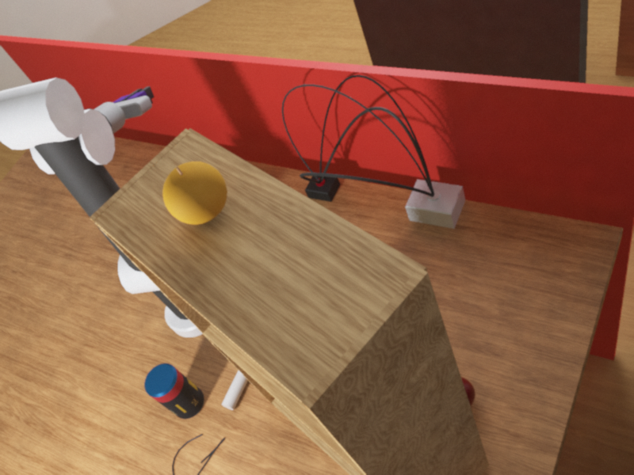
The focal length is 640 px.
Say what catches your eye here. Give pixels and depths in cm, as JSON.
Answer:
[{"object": "can", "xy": [173, 391], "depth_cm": 116.2}]

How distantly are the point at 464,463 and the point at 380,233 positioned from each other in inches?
21.73

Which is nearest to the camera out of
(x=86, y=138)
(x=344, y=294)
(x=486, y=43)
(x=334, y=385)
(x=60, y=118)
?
(x=334, y=385)

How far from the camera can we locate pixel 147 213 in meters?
0.73

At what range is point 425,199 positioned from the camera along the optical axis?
4.294 ft

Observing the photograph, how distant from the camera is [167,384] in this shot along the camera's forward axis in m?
1.16

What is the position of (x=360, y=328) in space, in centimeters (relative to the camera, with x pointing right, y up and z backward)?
(3.8, -8.0, -56.2)

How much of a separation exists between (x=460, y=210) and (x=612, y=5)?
5.699 feet

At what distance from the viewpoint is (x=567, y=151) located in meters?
1.18

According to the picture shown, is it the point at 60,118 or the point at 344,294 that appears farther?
the point at 60,118

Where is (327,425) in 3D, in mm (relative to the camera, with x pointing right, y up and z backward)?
(9, -167, -570)

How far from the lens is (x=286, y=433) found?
3.830ft

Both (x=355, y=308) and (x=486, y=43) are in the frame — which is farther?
(x=486, y=43)

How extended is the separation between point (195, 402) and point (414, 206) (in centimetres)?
57.8

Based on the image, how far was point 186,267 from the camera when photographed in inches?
26.14

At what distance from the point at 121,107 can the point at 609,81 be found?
1860mm

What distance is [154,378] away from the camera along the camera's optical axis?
117.3 cm

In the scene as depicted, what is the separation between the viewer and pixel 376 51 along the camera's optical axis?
8.095 ft
